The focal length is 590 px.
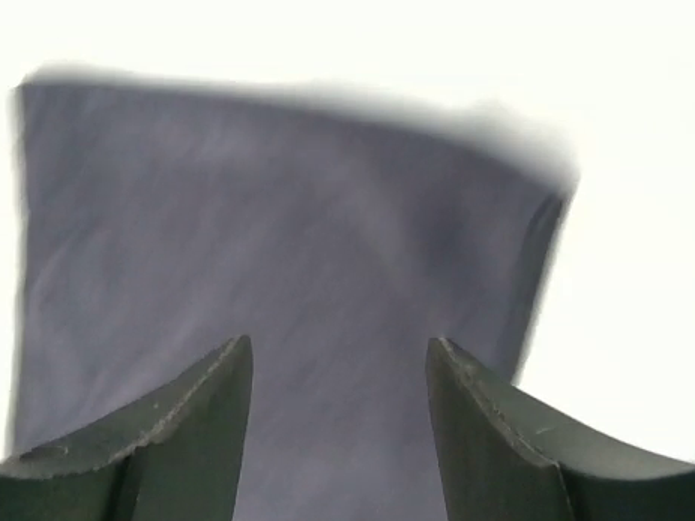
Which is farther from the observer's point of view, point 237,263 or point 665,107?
point 237,263

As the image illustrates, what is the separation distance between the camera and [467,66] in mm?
271

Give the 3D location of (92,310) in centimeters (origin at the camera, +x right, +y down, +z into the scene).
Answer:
(-15.0, 2.9, 34.1)

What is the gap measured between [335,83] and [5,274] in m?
0.240

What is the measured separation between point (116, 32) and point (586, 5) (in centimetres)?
23.7

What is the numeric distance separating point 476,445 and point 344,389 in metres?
0.214

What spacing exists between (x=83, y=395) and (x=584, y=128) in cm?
31.3

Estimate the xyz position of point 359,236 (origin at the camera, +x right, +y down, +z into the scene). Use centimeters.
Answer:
(0.6, -1.2, 29.1)

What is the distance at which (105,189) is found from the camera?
0.330 metres

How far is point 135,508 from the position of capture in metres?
0.067

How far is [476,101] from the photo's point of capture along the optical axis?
272 millimetres

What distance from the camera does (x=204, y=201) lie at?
313 mm

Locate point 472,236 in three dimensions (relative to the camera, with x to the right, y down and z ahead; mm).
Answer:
(58, -11, 276)

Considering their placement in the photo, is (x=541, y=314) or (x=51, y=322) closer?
(x=541, y=314)

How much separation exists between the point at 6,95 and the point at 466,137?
269 millimetres

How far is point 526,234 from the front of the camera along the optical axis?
0.269 metres

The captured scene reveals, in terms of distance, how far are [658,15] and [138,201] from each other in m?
0.267

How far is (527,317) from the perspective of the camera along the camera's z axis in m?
0.274

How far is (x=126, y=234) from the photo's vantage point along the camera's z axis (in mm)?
329

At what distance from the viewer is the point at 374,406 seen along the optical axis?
299 mm
